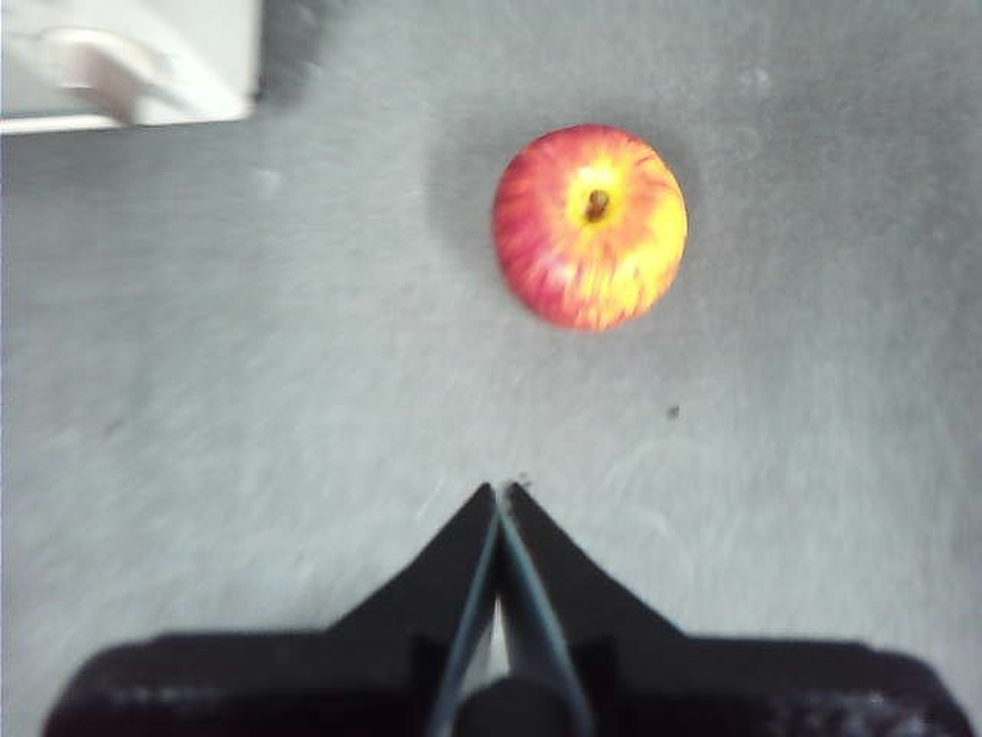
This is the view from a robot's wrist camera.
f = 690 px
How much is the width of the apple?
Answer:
0.069 m.
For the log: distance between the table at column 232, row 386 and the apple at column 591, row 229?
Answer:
0.175 m.
